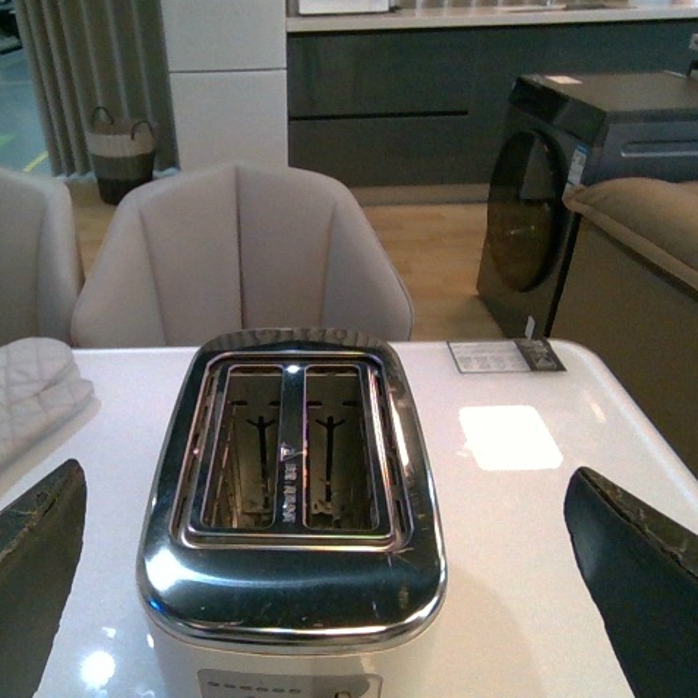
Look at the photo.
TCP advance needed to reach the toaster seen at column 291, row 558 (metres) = 0.117
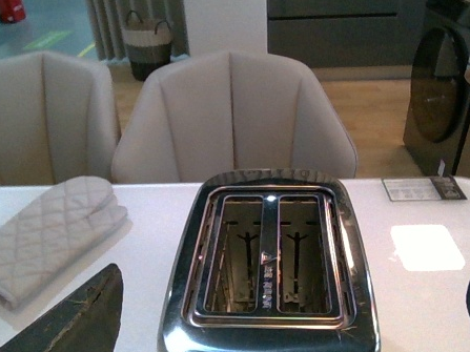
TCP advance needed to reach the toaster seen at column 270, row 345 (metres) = 0.108
